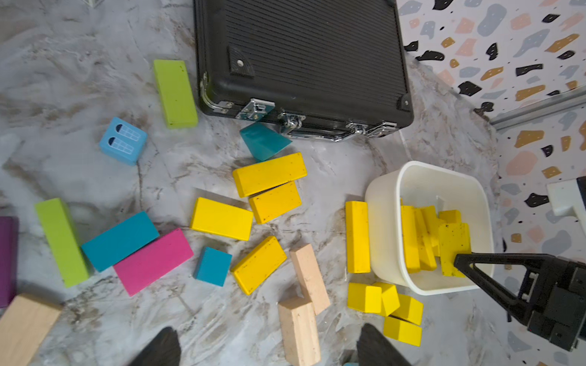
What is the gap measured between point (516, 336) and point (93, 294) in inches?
31.79

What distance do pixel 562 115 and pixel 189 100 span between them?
838mm

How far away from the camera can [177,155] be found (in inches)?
9.66

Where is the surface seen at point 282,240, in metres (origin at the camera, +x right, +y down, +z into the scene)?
(-0.015, 0.065, 0.297)

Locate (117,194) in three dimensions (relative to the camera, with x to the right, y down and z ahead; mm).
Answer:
(-158, 9, 210)

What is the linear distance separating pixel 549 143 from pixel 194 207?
2.696 feet

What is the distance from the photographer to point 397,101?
365 mm

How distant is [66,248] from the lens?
6.42 inches

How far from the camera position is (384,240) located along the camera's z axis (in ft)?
1.10

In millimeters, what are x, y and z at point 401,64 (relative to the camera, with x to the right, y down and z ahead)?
(153, -159, 387)

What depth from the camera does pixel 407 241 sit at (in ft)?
1.24

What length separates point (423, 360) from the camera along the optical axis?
0.40 metres

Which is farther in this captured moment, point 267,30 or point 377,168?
point 377,168

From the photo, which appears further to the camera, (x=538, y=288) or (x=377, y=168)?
(x=377, y=168)

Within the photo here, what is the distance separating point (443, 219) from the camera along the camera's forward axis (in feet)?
1.56

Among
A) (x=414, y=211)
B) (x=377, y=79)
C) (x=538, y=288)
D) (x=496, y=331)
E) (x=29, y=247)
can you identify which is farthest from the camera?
(x=496, y=331)

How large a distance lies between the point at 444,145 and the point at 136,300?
1.915ft

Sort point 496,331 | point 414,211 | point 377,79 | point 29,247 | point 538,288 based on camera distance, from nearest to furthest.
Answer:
point 29,247 → point 538,288 → point 377,79 → point 414,211 → point 496,331

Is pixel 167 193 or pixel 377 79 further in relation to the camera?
pixel 377 79

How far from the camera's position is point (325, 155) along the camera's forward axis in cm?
35.8

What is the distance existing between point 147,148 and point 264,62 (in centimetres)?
13.6

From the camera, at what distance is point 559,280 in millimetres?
239

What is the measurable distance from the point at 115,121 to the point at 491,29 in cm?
63.3
